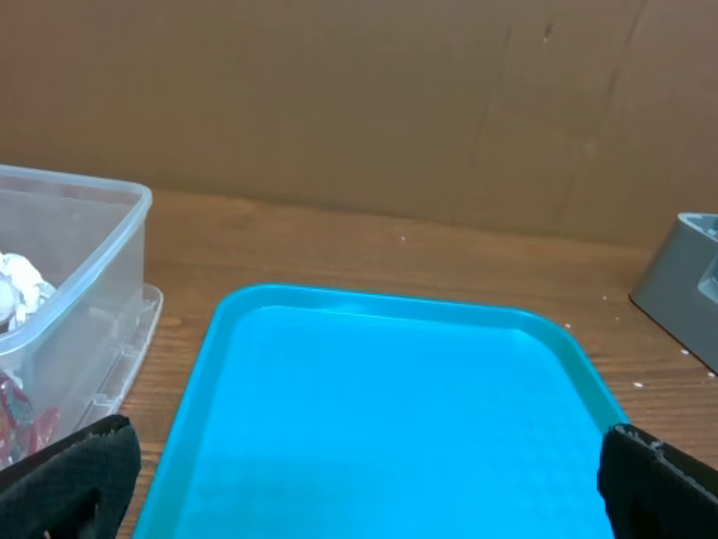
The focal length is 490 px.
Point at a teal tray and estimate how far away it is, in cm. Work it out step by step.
Location: (391, 418)
Edges: (178, 411), (621, 411)
Apparent size = 621 - 178 = 443 px
True size: about 30.3 cm
Depth = focal length * true size / apparent size = 490 * 30.3 / 443 = 33.5 cm
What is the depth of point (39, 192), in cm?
32.6
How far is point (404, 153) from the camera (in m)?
0.591
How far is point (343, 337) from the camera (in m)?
0.390
